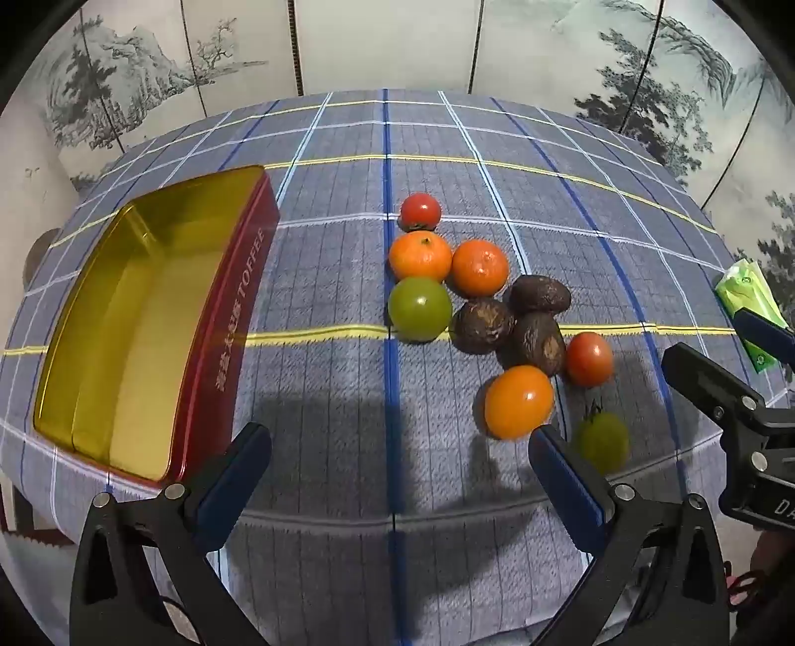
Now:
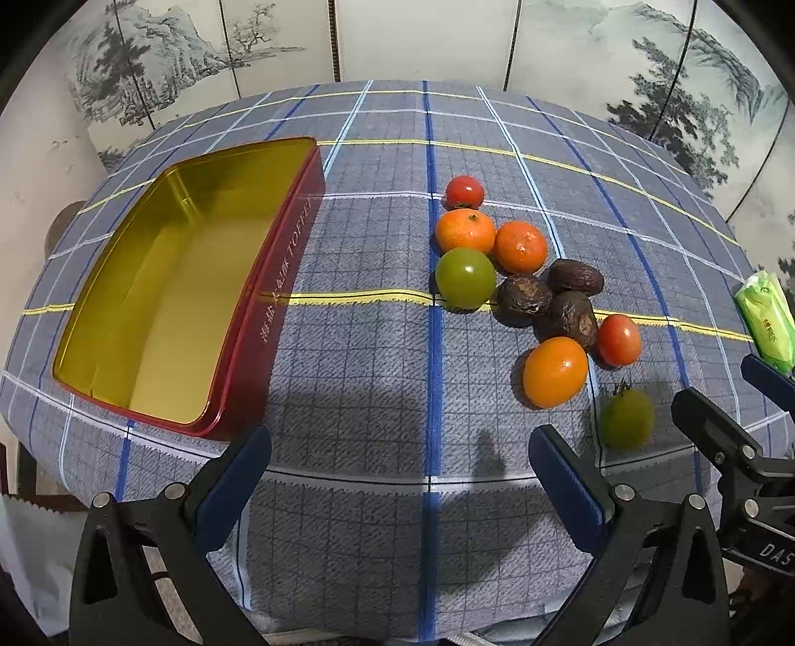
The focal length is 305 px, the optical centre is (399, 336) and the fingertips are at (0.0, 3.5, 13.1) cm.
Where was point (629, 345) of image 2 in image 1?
[599, 364]
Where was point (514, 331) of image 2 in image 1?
[475, 359]
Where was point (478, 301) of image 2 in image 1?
[433, 332]
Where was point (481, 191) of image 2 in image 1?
[437, 208]
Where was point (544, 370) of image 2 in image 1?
[505, 401]
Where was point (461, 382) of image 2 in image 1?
[420, 418]
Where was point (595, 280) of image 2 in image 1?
[560, 297]
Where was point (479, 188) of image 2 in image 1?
[435, 204]
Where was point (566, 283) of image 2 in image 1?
[529, 303]
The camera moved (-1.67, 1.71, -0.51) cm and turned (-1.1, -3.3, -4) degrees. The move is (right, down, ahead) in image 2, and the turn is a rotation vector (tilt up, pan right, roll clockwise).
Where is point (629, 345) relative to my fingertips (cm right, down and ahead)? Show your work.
In image 1: (599, 364)
Lens distortion: too large to triangulate
Depth by eye ≈ 14.9 cm
Right of the camera ≈ 14.2 cm
Down from the camera ≈ 0.6 cm
From the fingertips = (right, down, depth) - fingertips = (14.2, 0.6, 14.9) - (0.0, 3.5, 13.1) = (14.2, -2.9, 1.8) cm
Is that point where the fingertips would close? no
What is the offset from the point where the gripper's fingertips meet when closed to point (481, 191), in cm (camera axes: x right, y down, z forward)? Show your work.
In image 1: (437, 208)
Lens distortion: too large to triangulate
Depth by eye ≈ 21.4 cm
Right of the camera ≈ 6.4 cm
Down from the camera ≈ -11.4 cm
From the fingertips = (right, down, depth) - fingertips = (6.4, -11.4, 21.4) - (0.0, 3.5, 13.1) = (6.4, -14.9, 8.3) cm
Is that point where the fingertips would close? no
